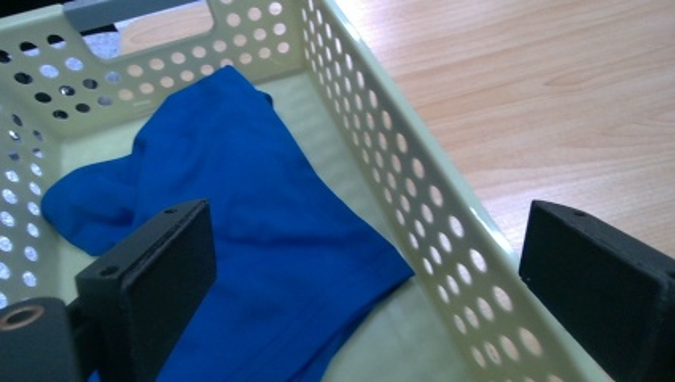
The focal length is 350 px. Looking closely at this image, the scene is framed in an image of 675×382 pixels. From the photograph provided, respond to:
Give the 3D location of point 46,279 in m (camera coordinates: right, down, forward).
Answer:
(-0.161, 0.049, 0.190)

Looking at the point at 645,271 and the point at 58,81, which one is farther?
the point at 58,81

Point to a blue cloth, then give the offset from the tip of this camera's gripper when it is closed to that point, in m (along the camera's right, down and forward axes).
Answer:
[241,239], offset (-0.061, 0.018, 0.072)

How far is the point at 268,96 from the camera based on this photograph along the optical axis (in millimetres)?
240

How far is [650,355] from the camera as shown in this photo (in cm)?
6.1

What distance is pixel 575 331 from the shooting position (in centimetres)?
7.7

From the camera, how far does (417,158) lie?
0.15 metres

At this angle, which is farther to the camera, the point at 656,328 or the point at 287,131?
the point at 287,131

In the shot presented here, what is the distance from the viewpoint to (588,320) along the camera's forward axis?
7.4cm

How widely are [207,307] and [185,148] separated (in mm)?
94

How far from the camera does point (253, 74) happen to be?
271 millimetres

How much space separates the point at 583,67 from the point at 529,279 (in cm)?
26.3

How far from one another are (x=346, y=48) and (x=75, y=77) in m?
0.18

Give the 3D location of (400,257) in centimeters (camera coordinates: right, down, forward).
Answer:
(3.3, 3.5, 18.4)

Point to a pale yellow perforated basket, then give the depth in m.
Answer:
[414, 198], 0.162 m

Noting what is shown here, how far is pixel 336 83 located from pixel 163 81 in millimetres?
130

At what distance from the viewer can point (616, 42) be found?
0.29m

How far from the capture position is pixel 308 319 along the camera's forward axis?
170 mm

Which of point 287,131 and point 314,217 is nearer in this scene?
point 314,217
